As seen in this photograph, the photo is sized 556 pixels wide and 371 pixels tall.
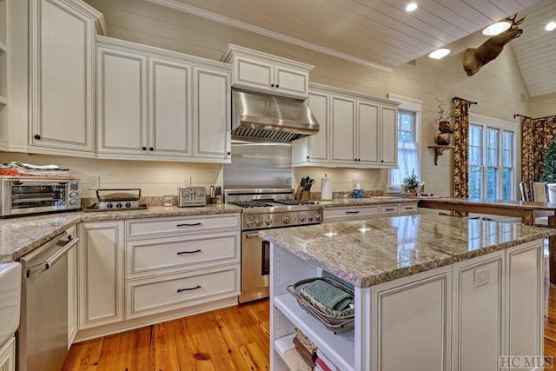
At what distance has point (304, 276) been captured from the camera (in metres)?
1.38

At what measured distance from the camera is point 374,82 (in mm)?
4148

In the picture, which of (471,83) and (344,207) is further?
(471,83)

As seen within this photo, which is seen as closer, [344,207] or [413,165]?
[344,207]

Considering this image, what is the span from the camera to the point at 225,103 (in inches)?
104

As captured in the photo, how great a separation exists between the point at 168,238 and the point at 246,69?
1828 millimetres

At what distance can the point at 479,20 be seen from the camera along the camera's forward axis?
3.12m

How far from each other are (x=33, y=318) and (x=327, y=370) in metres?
1.29

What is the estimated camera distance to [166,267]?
2139 millimetres

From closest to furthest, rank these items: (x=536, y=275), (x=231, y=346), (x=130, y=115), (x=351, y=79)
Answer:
(x=536, y=275) < (x=231, y=346) < (x=130, y=115) < (x=351, y=79)

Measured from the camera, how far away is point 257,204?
275 cm

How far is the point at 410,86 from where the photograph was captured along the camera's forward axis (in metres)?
4.50

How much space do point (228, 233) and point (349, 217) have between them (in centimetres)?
150

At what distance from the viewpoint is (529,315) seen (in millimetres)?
1389

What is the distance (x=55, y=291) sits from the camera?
1.39 meters

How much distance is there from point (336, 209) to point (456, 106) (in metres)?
3.82

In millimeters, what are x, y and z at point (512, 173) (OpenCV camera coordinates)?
(5706, -296, 6266)

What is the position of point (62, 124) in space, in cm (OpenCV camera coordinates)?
(-162, -46, 193)

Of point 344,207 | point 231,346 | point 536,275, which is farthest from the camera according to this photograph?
point 344,207

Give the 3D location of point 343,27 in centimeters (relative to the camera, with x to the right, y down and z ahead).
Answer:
(81, -196, 319)

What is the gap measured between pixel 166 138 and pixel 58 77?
2.78 ft

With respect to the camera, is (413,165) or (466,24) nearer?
(466,24)

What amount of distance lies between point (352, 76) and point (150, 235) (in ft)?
11.6
